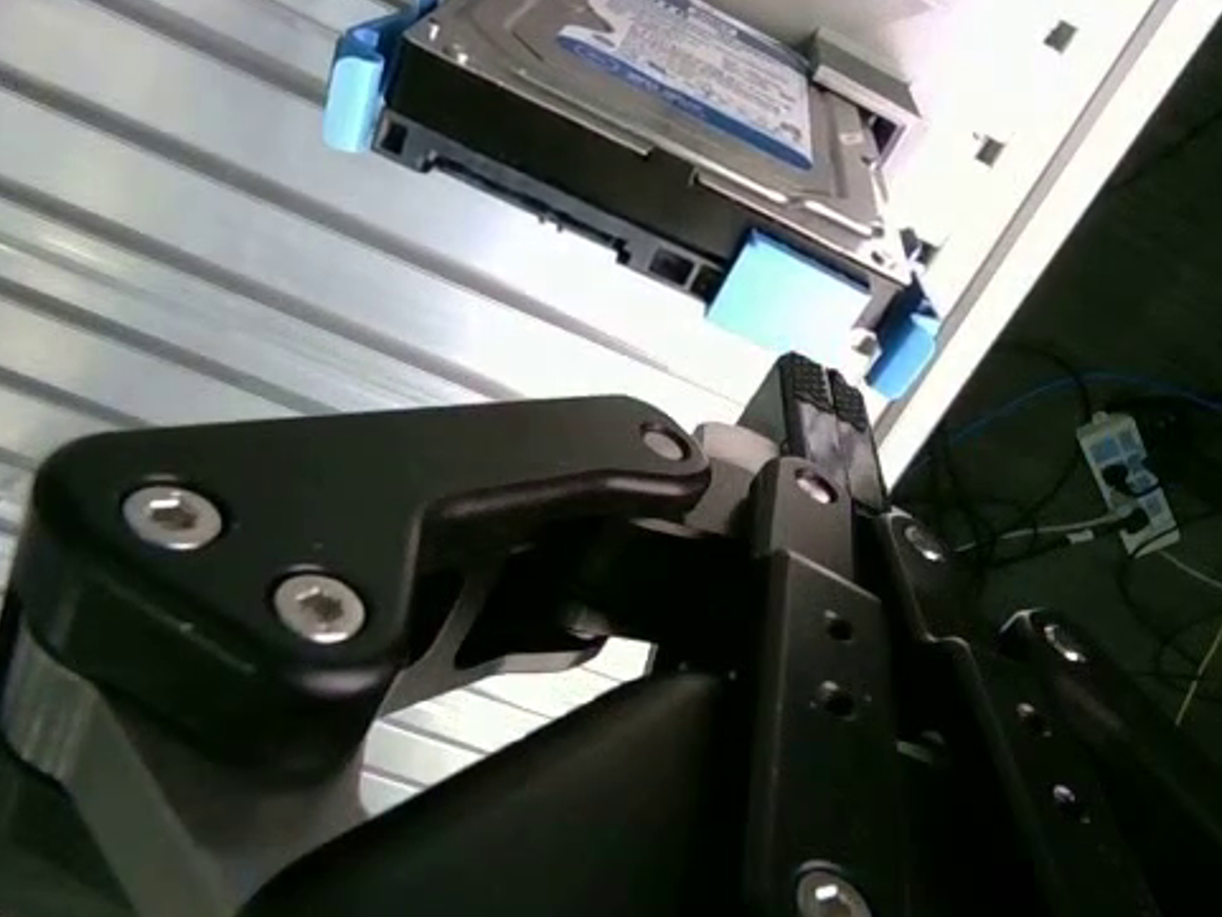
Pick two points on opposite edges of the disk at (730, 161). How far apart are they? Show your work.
Actual size: about 9.8 cm
Edge pixels: (426, 21), (899, 239)
Apparent size = sqrt((899 - 426)^2 + (239 - 21)^2) = 521 px
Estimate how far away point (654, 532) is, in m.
0.110
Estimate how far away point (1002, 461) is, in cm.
136.8
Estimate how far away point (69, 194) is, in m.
0.344
